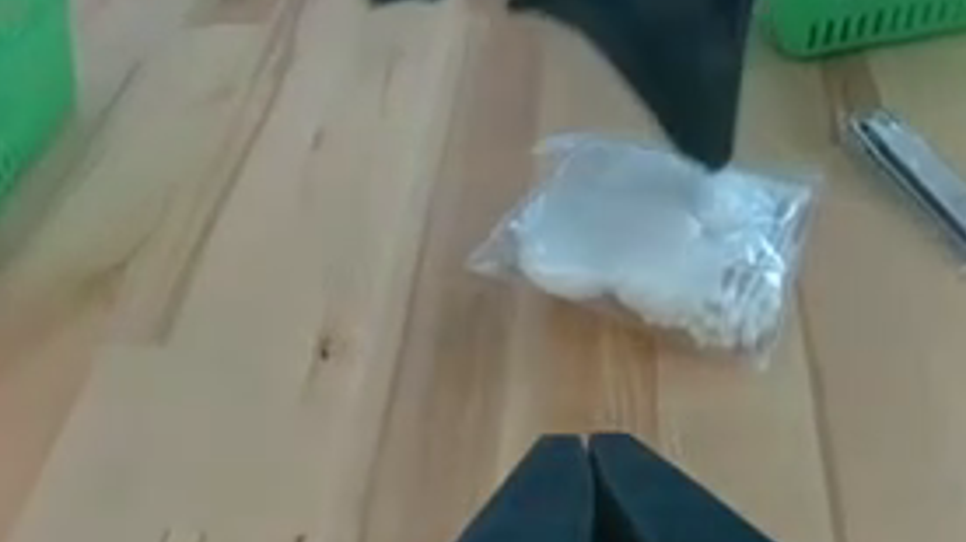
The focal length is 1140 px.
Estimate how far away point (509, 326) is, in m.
0.356
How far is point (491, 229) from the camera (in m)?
0.395
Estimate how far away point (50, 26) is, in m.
0.451
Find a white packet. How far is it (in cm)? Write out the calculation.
Position in the image: (649, 236)
Edge pixels: (511, 213), (796, 272)
Size in pixels = sqrt((796 - 511)^2 + (272 - 213)^2) = 291 px
True size ≈ 9.0 cm
Depth = focal length * true size / size in pixels = 1140 * 9.0 / 291 = 35.3 cm
